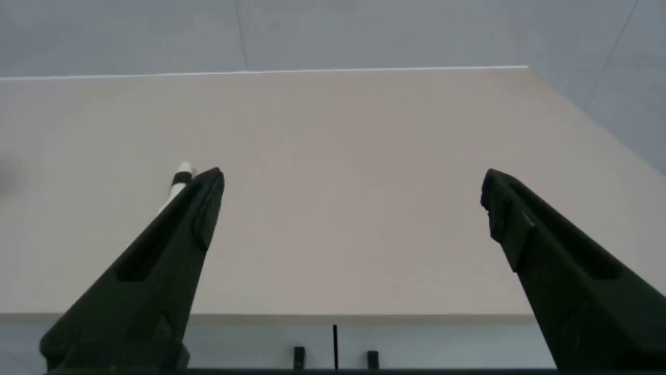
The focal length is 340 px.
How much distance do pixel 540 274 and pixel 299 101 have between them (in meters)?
0.519

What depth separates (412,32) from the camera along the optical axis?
24.72 inches

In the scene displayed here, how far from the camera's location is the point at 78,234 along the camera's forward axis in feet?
1.189

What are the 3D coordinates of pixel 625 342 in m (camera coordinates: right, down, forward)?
(0.055, 0.029, 0.062)

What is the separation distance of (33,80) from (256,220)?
63.2 centimetres

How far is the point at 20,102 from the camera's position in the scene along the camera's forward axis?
595 millimetres

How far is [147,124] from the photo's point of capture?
52.7 centimetres

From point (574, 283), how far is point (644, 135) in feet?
3.165

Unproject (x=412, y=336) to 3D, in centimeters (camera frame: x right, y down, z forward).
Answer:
(7.6, 13.7, 30.8)

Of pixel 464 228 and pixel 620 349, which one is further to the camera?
pixel 464 228

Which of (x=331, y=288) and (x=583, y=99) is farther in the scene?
(x=583, y=99)

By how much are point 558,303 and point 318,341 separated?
0.271 metres

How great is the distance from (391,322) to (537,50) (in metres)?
0.617

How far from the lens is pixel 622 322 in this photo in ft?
0.210

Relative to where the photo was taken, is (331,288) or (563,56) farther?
(563,56)

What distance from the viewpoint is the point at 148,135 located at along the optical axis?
1.642 ft

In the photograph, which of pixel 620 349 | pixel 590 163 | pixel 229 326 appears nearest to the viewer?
pixel 620 349

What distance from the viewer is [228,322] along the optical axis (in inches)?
11.50

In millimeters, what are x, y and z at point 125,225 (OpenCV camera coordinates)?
(-223, 42, 371)

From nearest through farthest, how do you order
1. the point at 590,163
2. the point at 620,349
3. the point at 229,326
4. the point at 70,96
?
the point at 620,349 < the point at 229,326 < the point at 590,163 < the point at 70,96

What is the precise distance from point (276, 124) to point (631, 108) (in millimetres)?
757

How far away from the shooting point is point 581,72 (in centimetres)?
66.4

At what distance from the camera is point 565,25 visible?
607 millimetres
